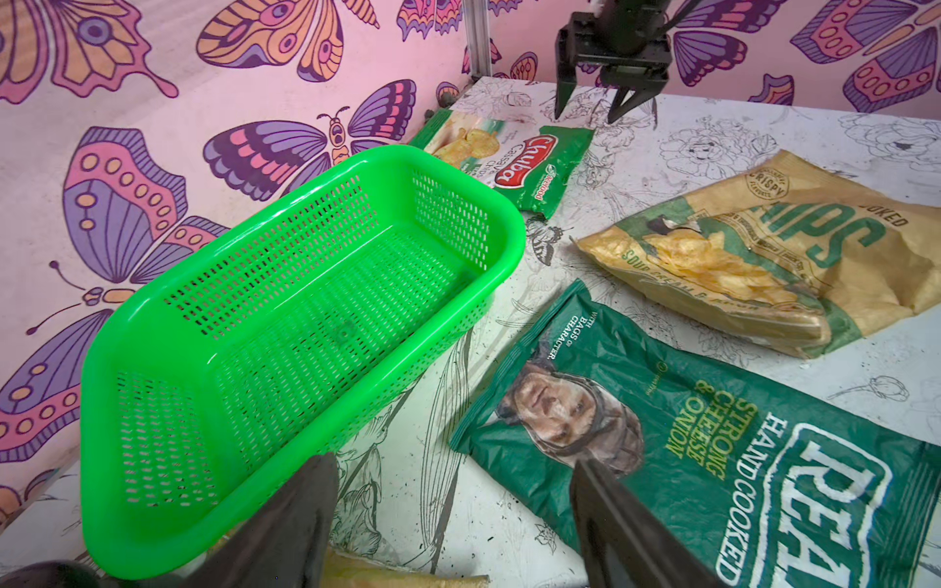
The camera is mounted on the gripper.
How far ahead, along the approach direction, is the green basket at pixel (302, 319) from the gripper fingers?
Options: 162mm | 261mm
261mm
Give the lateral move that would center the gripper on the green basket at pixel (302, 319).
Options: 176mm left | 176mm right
176mm left
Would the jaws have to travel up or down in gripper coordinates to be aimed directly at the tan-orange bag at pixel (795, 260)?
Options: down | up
down
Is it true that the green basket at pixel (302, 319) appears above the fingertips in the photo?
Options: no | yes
yes
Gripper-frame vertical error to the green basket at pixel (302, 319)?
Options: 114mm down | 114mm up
114mm down
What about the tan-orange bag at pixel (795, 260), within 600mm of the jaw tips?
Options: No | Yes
Yes
